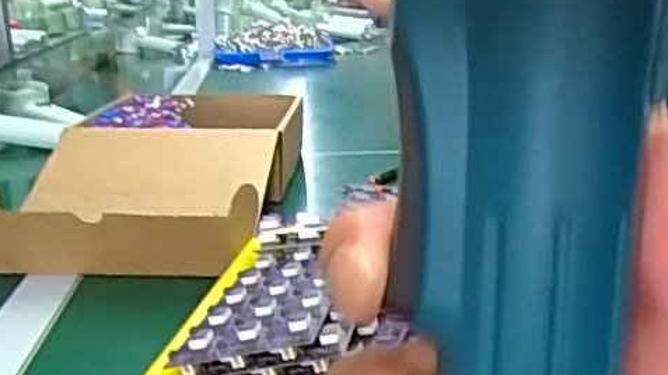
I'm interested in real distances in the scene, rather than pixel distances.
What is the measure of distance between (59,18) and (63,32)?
0.204ft

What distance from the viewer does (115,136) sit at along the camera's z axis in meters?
0.745

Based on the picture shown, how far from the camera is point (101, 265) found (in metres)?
0.594

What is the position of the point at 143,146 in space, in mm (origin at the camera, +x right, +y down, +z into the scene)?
(-174, -38, 730)

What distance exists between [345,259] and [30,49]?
1.974 m

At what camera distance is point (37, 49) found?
6.425 ft

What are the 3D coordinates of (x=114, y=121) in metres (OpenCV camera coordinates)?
(-0.220, -0.067, 0.801)

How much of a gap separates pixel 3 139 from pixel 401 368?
3.137 ft

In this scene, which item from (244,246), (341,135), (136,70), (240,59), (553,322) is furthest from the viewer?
(136,70)

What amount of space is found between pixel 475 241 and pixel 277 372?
0.275 metres

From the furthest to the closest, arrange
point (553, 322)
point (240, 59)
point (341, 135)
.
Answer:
point (240, 59)
point (341, 135)
point (553, 322)

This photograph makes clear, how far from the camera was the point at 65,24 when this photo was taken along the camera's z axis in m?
2.347

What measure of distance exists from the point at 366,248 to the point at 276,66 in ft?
4.971

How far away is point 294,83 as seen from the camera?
1.604m

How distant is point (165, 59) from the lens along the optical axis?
1976 mm

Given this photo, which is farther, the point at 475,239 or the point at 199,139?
the point at 199,139

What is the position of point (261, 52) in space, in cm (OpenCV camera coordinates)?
(-14.8, -27.6, 162.6)

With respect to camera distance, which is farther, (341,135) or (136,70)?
(136,70)

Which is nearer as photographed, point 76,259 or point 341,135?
point 76,259

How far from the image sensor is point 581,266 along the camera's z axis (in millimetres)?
128

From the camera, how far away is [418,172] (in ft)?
0.449

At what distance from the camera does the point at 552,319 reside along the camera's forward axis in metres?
0.130

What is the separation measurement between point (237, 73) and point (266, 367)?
1.246m
